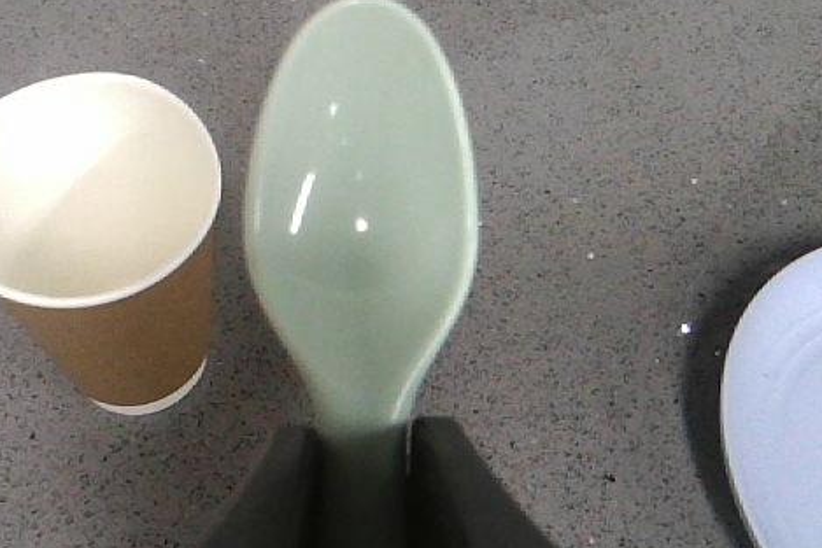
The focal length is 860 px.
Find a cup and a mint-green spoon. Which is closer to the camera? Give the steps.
Cup: at (90, 231), depth: about 33.5 cm
Mint-green spoon: at (363, 216), depth: about 12.5 cm
Depths: 12.5 < 33.5
Closer to the camera: mint-green spoon
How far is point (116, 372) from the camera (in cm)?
30.8
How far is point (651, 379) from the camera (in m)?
0.39
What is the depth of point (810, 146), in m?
0.47
